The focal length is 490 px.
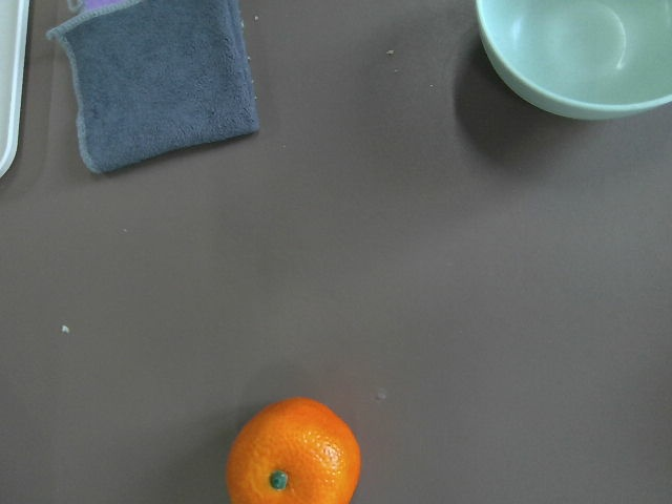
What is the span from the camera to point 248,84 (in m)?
0.326

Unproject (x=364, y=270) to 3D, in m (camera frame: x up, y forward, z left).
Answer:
(-0.013, 0.308, -0.017)

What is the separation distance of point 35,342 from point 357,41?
304 millimetres

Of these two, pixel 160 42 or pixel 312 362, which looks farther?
pixel 160 42

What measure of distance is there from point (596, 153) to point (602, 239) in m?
0.052

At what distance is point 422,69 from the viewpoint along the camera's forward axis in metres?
0.315

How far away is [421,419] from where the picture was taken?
29.3cm

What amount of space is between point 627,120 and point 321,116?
0.188m

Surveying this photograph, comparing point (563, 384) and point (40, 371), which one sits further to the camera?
point (40, 371)

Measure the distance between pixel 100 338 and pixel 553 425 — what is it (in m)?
0.295

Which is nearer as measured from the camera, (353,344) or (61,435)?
(353,344)

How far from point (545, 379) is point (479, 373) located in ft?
0.123

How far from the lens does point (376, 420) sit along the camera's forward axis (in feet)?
0.973

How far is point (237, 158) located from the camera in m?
0.330

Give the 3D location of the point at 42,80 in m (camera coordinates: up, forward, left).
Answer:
(0.127, 0.360, 0.220)

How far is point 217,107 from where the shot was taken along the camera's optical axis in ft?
1.056

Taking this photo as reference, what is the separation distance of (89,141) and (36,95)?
7.5cm

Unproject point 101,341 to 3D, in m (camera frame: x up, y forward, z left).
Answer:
(-0.062, 0.331, 0.161)

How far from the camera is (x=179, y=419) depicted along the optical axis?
316 mm

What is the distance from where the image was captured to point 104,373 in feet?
1.076

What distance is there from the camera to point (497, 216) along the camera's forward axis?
29.8cm
